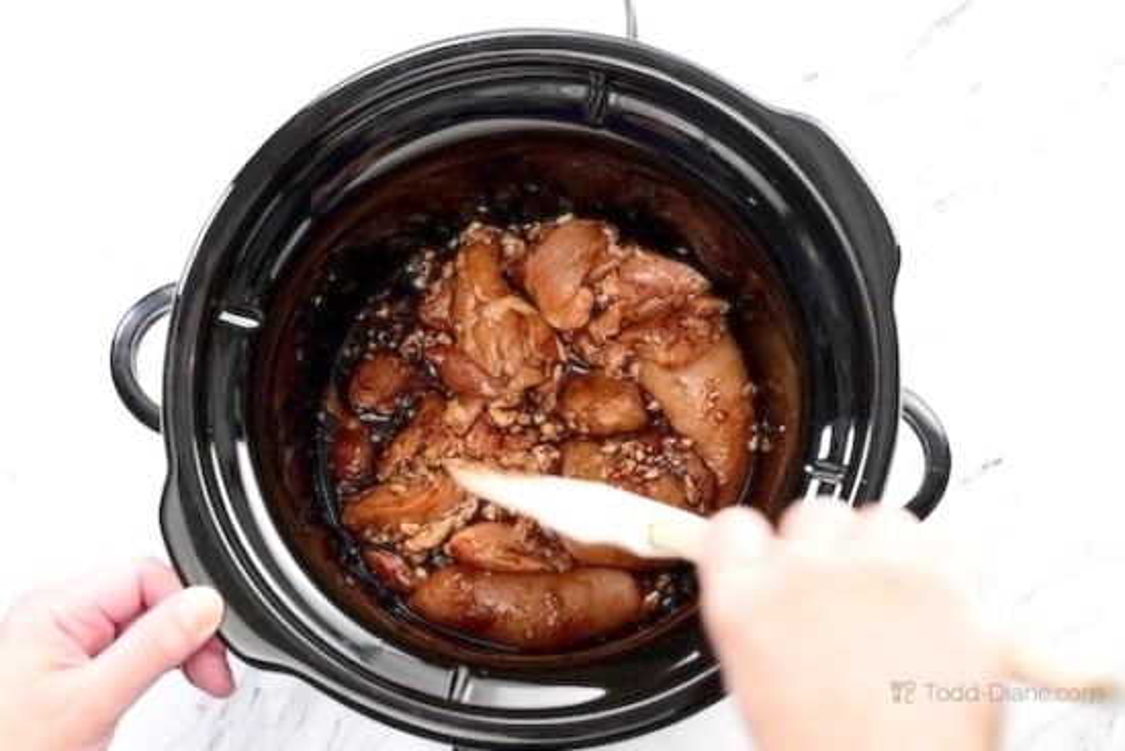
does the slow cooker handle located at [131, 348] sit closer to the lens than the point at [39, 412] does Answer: yes
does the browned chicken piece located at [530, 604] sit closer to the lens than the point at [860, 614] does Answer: no
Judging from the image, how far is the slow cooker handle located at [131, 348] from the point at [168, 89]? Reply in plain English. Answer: From the slow cooker handle located at [131, 348] to the point at [168, 89] it is 22.5 cm.
